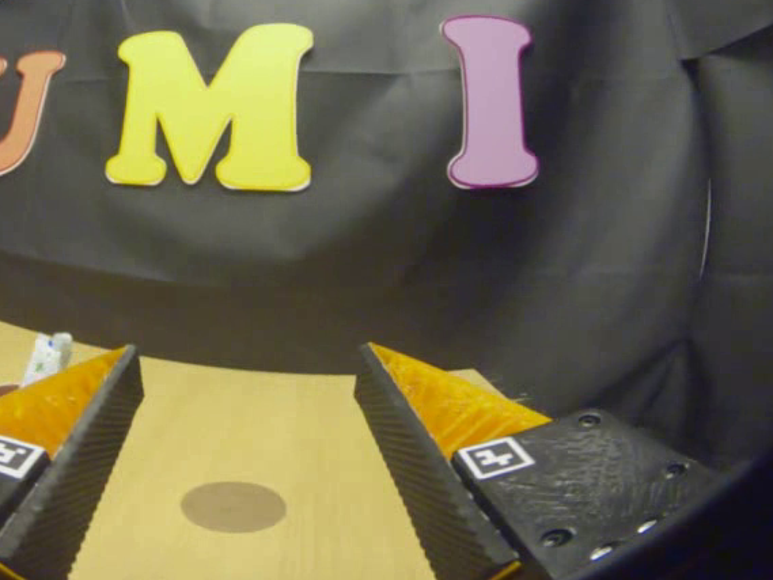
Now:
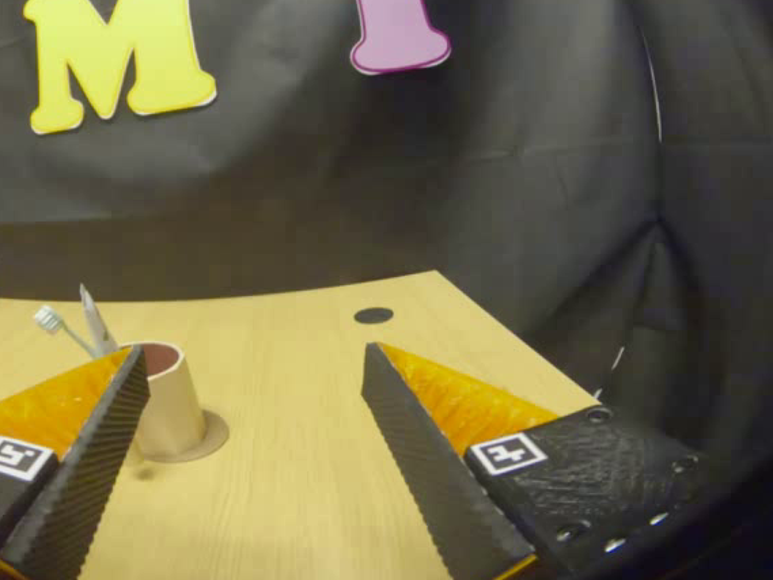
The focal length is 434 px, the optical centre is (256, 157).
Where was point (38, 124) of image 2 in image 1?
[114, 171]
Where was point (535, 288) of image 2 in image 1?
[561, 389]
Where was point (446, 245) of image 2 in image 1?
[490, 350]
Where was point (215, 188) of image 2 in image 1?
[288, 272]
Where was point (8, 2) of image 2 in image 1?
[101, 35]
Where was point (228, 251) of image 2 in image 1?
[286, 333]
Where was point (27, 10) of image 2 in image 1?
[122, 50]
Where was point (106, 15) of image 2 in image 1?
[208, 77]
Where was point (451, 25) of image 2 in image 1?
[543, 146]
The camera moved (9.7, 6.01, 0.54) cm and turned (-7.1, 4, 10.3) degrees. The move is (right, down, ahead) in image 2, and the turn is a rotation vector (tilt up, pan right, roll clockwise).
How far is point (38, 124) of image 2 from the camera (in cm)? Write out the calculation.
Match in image 1: (114, 171)
Lens distortion: too large to triangulate
Estimated depth ≈ 74.3 cm
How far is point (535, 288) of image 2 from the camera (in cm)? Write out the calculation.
Match in image 1: (561, 389)
Lens distortion: too large to triangulate
Estimated depth ≈ 60.5 cm
